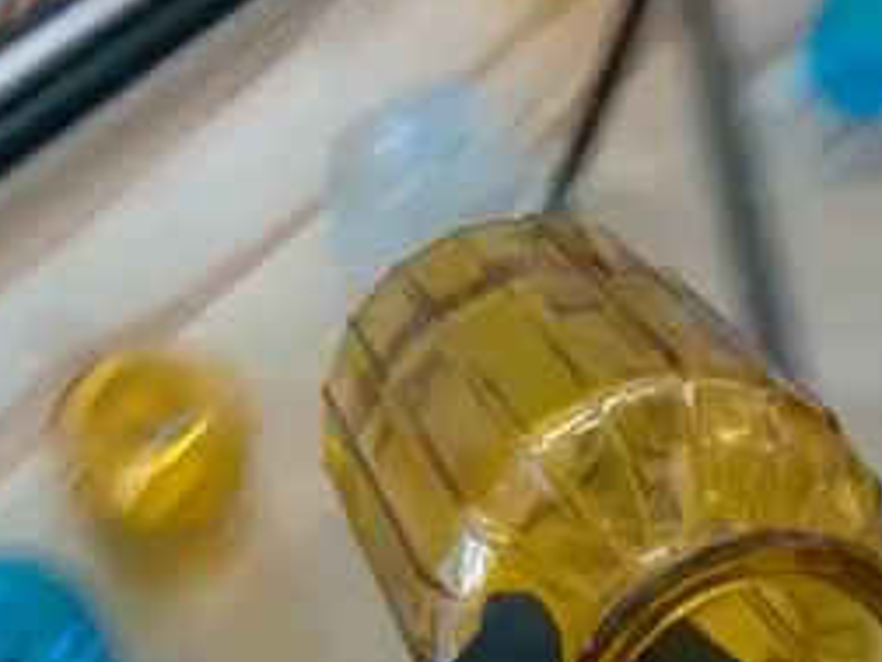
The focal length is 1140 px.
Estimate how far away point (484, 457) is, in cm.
11.9
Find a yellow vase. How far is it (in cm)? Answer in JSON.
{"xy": [582, 460], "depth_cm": 11.3}
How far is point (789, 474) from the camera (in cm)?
11.4
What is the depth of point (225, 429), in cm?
33.7
